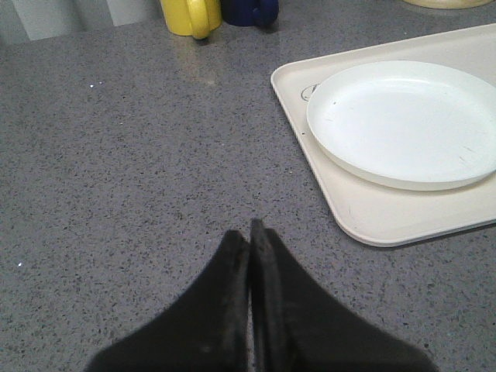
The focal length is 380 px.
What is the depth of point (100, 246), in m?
0.302
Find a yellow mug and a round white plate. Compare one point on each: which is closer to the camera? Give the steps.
Yellow mug: at (188, 17), depth: about 54.2 cm
Round white plate: at (405, 124), depth: about 36.8 cm
Comparison: 36.8 < 54.2
Closer: round white plate
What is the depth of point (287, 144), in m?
0.369
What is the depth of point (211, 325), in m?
0.067
